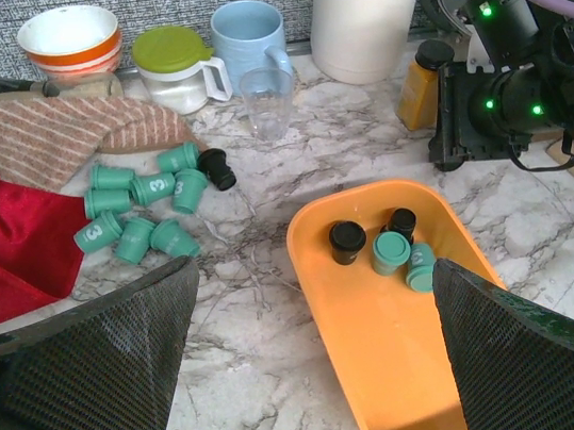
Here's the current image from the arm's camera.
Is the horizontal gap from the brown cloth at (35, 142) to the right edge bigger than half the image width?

Yes

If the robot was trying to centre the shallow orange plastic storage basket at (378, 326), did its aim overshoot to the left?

Yes

